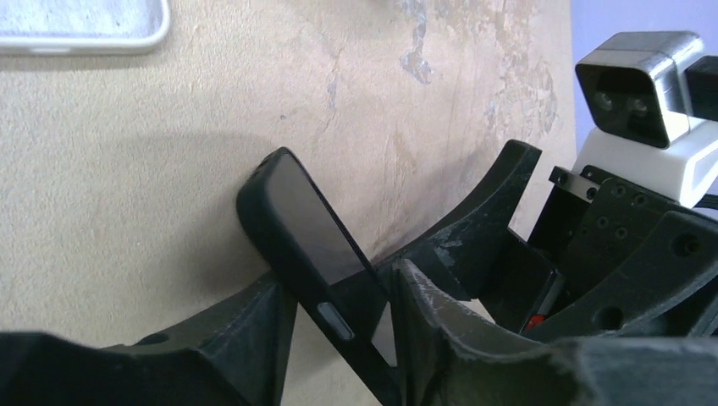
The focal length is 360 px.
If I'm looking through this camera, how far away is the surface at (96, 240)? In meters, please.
0.130 m

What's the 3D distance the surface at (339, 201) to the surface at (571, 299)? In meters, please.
0.127 m

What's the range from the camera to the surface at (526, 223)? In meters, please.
0.400 m

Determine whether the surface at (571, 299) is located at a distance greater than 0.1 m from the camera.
Yes

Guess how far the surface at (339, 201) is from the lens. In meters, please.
0.210 m

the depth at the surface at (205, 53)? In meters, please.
0.153 m

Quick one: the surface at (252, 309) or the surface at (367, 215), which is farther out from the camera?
The surface at (367, 215)

